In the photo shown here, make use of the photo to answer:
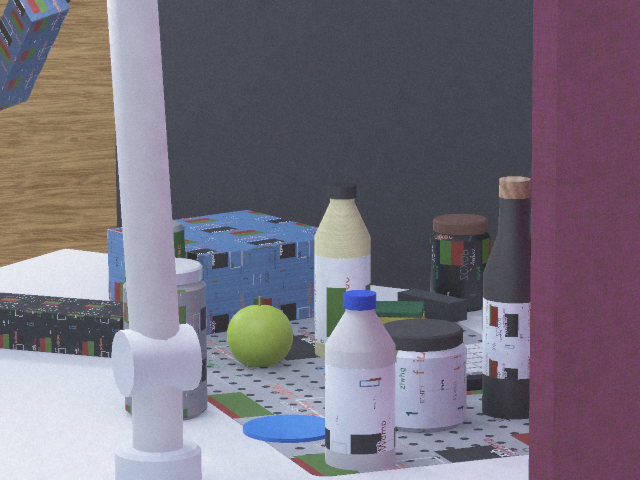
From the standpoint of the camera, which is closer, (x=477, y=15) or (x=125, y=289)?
(x=125, y=289)

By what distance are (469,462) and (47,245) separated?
2720mm

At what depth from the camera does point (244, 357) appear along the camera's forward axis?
3.014 metres

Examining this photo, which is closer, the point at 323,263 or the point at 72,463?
the point at 72,463

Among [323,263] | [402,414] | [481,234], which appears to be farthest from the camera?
[481,234]

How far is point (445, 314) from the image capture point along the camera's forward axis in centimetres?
323.4

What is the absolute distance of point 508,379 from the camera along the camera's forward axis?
9.226 feet

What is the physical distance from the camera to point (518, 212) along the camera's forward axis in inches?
110.05

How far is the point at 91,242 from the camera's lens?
17.468 ft

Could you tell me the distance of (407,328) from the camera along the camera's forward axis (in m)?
2.786

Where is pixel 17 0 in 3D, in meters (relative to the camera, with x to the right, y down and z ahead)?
(-0.295, -0.233, 2.839)

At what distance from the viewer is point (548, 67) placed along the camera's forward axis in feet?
7.002

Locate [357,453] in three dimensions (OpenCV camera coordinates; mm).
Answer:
(34, 194, 2640)

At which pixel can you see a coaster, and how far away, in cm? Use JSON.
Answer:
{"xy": [286, 428], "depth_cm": 277.4}

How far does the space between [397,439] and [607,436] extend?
503 mm

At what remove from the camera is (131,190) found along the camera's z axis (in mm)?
2554

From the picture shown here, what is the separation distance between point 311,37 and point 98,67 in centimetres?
173.8

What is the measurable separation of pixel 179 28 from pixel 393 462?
1.139 meters
